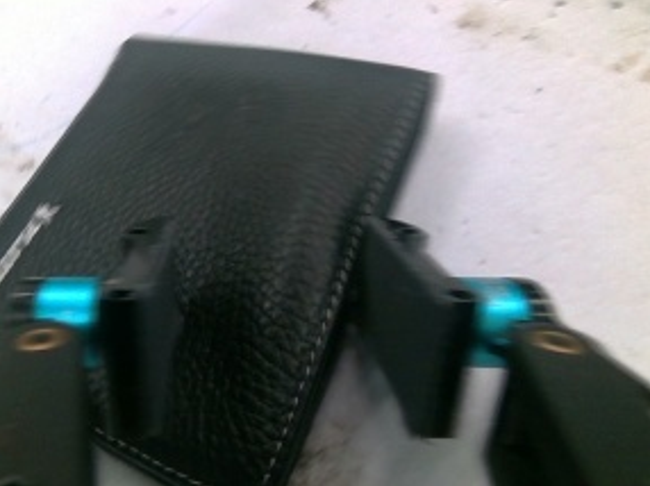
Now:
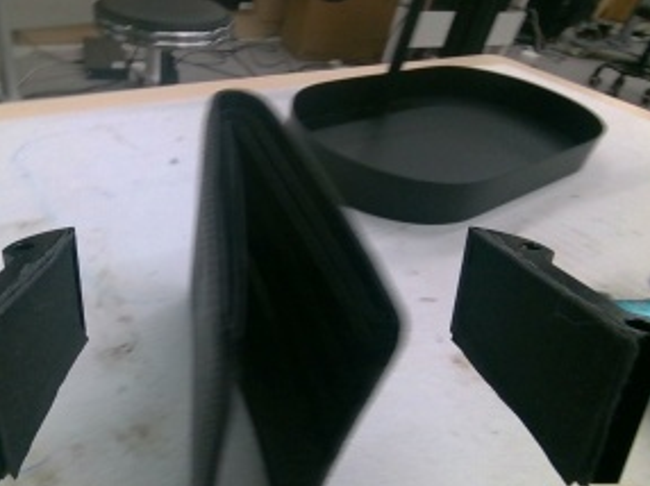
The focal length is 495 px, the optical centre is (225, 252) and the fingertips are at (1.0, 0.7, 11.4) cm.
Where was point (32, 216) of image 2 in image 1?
out of view
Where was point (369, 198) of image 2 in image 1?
out of view
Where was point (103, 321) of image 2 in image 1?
[2, 179]
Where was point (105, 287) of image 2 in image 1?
out of view
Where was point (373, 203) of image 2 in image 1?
out of view
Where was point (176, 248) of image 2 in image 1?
[67, 55]
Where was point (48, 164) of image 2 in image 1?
out of view
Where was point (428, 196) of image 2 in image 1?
out of view
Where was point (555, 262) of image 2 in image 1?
out of view
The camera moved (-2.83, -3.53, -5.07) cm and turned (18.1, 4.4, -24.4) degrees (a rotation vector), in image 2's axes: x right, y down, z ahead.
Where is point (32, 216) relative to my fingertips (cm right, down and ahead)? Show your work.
In image 1: out of view, so can't triangulate
Depth ≈ 26.6 cm
Right of the camera = (x - centre x) × depth / focal length = (32 - 225) × 26.6 / 495 = -10.4 cm
Down from the camera = (y - centre y) × depth / focal length = (216 - 252) × 26.6 / 495 = -1.9 cm
From the fingertips = (right, down, depth) - fingertips = (-10.4, -1.9, 26.6) - (1.0, 0.7, 11.4) = (-11.4, -2.6, 15.2) cm
Is that point where the fingertips would close? no
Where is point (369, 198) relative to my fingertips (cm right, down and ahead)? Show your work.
In image 1: out of view, so can't triangulate
Depth ≈ 29.9 cm
Right of the camera = (x - centre x) × depth / focal length = (369 - 225) × 29.9 / 495 = 8.7 cm
Down from the camera = (y - centre y) × depth / focal length = (198 - 252) × 29.9 / 495 = -3.3 cm
From the fingertips = (right, down, depth) - fingertips = (8.7, -3.3, 29.9) - (1.0, 0.7, 11.4) = (7.7, -4.0, 18.5) cm
Is that point where the fingertips would close? no
